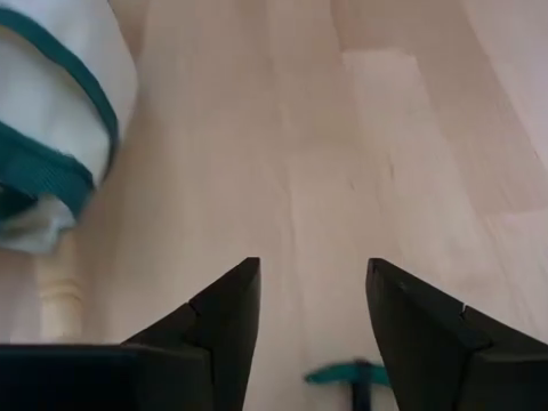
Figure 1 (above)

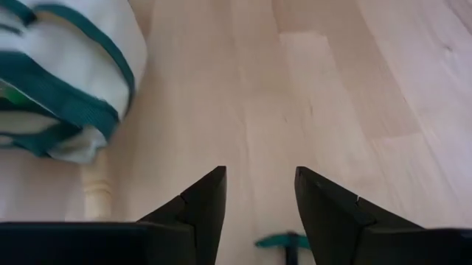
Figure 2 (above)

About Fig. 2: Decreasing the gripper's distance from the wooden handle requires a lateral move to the left.
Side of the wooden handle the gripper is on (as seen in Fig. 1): right
